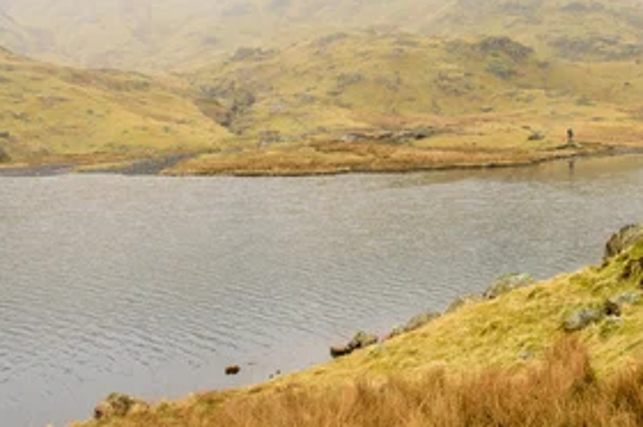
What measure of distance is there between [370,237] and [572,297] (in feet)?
115

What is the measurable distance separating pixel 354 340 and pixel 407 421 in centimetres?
2315

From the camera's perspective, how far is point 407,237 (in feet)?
177

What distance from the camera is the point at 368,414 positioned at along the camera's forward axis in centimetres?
1110

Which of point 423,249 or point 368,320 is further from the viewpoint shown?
point 423,249

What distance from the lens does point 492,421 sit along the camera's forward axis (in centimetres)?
729

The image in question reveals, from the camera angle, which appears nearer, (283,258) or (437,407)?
(437,407)

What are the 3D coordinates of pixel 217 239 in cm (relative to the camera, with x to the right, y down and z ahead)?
(-812, 195, 5841)

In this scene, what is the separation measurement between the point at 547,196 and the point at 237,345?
147ft

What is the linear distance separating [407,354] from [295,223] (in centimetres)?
4130

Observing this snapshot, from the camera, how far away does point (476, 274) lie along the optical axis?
1645 inches

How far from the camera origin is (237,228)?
63.3 metres

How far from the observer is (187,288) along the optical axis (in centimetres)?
4510

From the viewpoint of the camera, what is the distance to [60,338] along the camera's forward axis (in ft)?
126

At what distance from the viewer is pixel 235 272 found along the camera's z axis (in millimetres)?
47913

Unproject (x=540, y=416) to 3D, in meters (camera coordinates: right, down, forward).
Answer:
(2.36, 2.16, 7.03)

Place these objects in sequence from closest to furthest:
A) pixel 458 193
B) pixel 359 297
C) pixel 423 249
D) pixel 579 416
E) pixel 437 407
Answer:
pixel 579 416, pixel 437 407, pixel 359 297, pixel 423 249, pixel 458 193

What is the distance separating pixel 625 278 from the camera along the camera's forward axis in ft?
61.8

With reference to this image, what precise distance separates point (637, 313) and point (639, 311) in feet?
0.52

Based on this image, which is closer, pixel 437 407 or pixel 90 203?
pixel 437 407

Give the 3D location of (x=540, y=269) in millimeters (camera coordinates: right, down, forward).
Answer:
(14097, 3678, 41053)

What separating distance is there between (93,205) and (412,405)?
7716 cm

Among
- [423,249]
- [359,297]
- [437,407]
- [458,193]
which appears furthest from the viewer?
[458,193]
